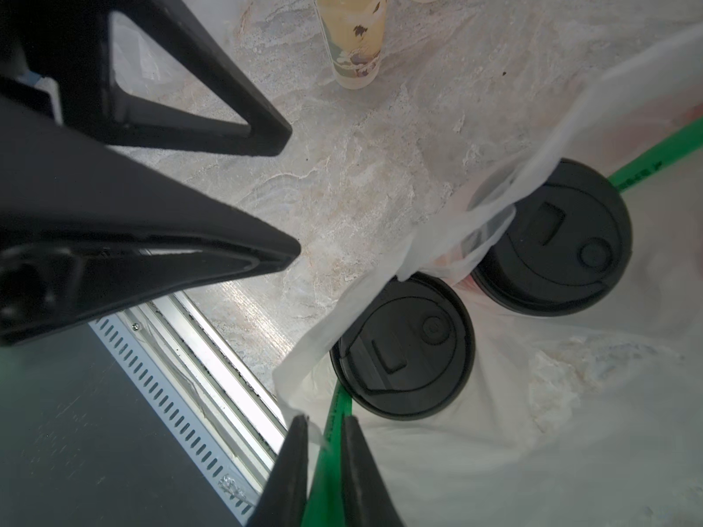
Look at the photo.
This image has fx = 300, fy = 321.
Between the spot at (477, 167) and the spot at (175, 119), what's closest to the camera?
The spot at (175, 119) sits closer.
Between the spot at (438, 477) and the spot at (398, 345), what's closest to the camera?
The spot at (398, 345) sits closer.
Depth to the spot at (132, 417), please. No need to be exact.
37cm, roughly.
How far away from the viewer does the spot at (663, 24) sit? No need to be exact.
Maybe 35cm.
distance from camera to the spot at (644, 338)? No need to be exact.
The depth is 34cm.
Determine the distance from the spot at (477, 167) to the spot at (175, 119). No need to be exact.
About 34cm apart.
